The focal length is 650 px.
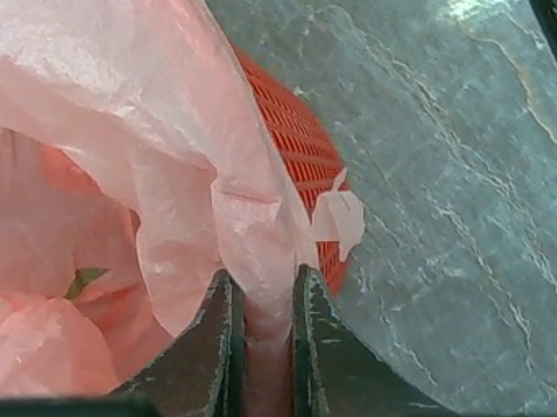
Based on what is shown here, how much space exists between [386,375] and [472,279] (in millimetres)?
259

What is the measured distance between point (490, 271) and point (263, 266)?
225 mm

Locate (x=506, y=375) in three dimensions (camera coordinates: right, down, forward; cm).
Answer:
(11.7, 8.6, 33.0)

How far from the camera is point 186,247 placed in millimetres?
150

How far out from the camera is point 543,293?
0.320 metres

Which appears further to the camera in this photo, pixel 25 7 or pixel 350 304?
pixel 350 304

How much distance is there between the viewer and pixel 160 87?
0.431 feet

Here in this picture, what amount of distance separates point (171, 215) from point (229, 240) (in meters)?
0.021

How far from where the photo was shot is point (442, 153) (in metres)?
0.330

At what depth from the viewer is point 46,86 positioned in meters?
0.135

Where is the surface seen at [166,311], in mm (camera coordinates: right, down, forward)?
(-27, 25, 158)

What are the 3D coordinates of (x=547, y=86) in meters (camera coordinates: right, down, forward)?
(0.131, -0.059, 0.310)

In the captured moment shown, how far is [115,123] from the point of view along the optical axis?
0.463ft

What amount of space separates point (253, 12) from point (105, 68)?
0.241m

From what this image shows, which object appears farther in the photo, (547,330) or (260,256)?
(547,330)

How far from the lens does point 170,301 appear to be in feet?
0.514

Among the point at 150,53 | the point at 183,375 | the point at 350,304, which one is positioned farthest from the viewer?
the point at 350,304

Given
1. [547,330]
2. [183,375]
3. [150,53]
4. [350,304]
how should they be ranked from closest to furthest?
1. [183,375]
2. [150,53]
3. [547,330]
4. [350,304]

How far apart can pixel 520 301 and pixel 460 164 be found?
2.96 inches

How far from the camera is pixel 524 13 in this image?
311 mm

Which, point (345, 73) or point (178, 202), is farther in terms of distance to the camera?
point (345, 73)

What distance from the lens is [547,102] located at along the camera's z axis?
31.1cm
